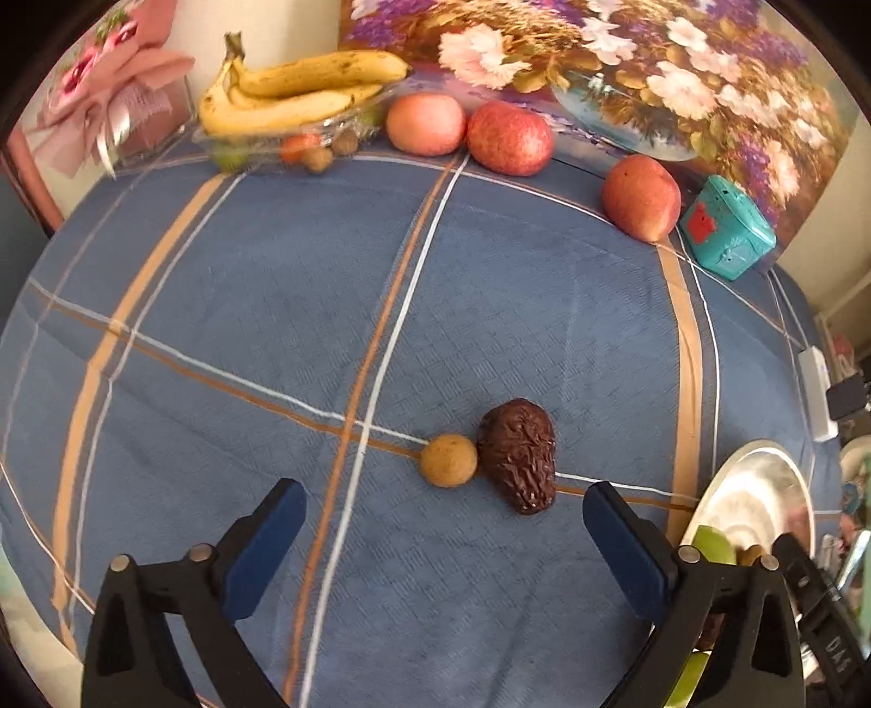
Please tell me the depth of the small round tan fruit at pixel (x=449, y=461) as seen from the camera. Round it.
6 inches

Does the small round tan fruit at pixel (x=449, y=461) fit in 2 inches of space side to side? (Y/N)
Y

